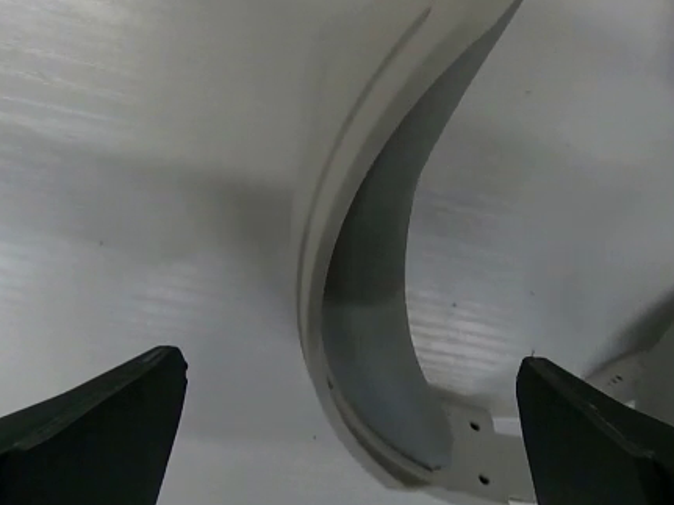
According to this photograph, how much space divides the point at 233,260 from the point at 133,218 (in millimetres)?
30

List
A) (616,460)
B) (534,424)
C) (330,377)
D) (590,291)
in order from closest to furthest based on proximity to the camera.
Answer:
(616,460) → (534,424) → (330,377) → (590,291)

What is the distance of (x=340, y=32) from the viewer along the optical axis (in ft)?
0.544

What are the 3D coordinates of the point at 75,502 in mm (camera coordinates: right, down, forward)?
(-43, 41, 100)

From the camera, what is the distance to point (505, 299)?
20.6 centimetres

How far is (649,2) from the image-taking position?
17.8cm

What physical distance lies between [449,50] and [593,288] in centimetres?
12.5

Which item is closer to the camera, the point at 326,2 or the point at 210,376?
the point at 326,2

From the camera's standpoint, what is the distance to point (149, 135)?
0.547ft

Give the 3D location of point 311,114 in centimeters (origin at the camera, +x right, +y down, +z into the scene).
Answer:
(-0.7, -3.8, 17.2)

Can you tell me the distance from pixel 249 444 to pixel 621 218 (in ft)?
0.486

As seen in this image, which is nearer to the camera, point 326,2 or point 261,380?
point 326,2

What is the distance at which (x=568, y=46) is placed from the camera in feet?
0.586

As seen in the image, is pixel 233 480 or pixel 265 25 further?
pixel 233 480

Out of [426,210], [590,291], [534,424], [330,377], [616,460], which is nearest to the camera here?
[616,460]

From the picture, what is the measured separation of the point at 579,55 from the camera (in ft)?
0.591

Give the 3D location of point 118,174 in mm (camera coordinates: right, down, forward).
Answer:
(-58, -21, 169)

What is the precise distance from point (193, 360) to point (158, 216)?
47 millimetres

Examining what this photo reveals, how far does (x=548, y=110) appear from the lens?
0.605ft

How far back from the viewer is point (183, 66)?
162 millimetres

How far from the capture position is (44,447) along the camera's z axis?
0.092 metres

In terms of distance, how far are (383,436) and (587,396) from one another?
7.4 cm

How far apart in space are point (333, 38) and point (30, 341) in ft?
0.398
